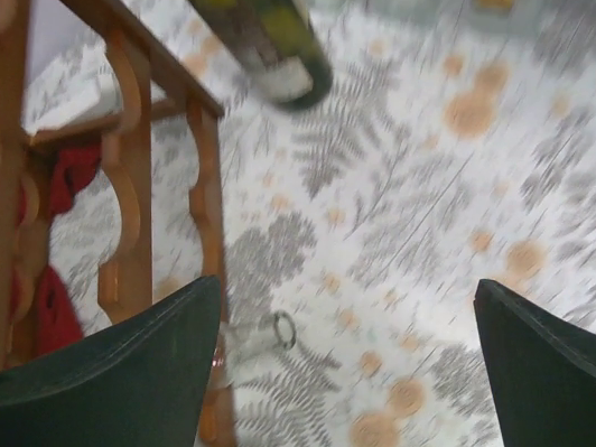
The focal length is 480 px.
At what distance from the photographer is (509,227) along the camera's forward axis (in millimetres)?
385

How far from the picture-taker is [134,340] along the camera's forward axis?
0.097 meters

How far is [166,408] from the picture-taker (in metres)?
0.109

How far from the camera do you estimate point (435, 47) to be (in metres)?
0.456

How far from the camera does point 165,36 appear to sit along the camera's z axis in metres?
0.588

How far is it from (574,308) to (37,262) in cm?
51.9

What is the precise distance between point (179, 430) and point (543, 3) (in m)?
0.477

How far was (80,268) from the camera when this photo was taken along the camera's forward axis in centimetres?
53.4

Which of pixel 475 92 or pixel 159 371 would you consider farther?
pixel 475 92

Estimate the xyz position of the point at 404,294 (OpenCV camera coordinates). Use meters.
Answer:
(0.091, 0.060, 0.402)

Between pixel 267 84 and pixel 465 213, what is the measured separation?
0.209m

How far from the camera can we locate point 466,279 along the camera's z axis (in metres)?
0.386

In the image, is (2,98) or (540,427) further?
(2,98)

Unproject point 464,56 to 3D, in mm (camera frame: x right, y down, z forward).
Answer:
(158, -159, 442)

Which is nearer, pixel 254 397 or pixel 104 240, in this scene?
pixel 254 397

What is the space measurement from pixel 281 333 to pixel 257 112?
0.228 m

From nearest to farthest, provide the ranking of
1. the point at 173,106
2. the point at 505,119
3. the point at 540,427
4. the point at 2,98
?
1. the point at 540,427
2. the point at 2,98
3. the point at 505,119
4. the point at 173,106

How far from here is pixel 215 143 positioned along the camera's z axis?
19.94 inches

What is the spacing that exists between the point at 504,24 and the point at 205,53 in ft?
1.057

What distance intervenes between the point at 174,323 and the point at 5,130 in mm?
210

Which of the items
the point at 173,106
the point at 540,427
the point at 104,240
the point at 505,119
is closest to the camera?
the point at 540,427

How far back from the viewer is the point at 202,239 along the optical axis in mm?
460

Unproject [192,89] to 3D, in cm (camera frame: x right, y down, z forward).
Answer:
(-9.9, -12.7, 47.3)
